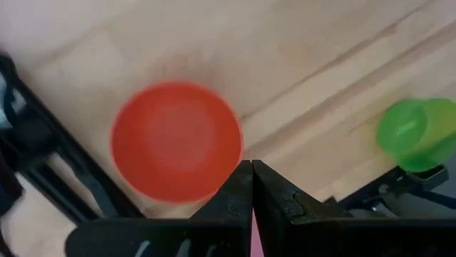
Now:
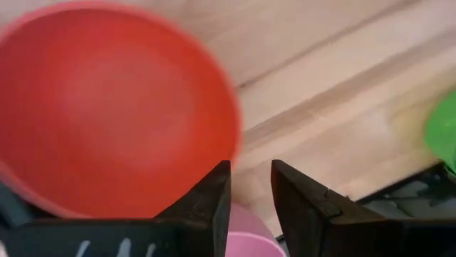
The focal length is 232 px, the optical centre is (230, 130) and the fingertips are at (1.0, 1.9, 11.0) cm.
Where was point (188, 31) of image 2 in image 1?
[209, 88]
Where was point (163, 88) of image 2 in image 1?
[195, 122]
